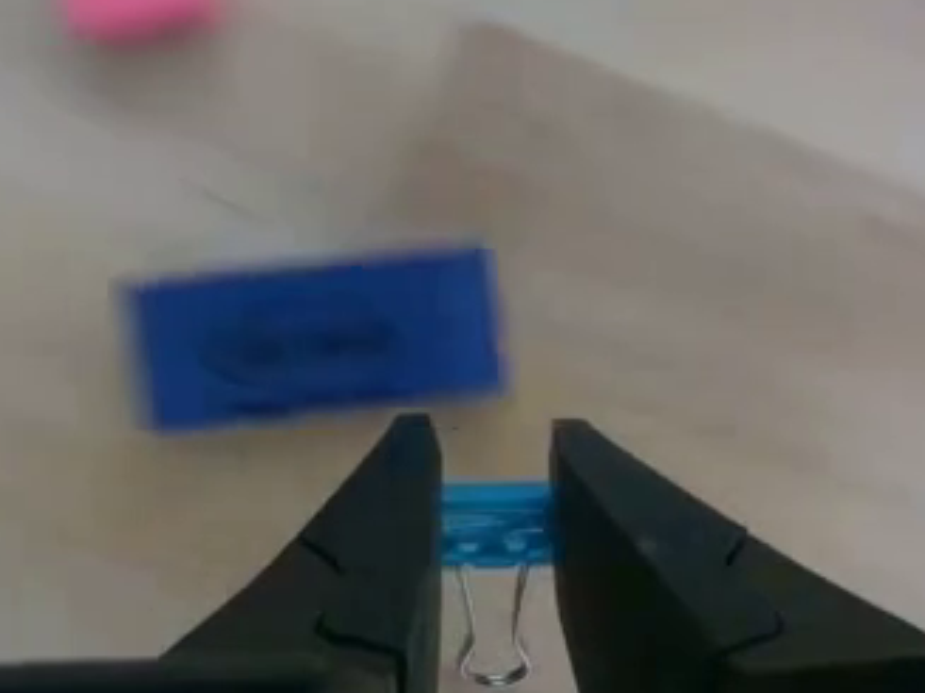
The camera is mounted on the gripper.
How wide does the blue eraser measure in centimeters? about 2.0 cm
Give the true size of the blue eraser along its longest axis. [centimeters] about 5.1 cm
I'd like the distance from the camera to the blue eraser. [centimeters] about 12.7 cm
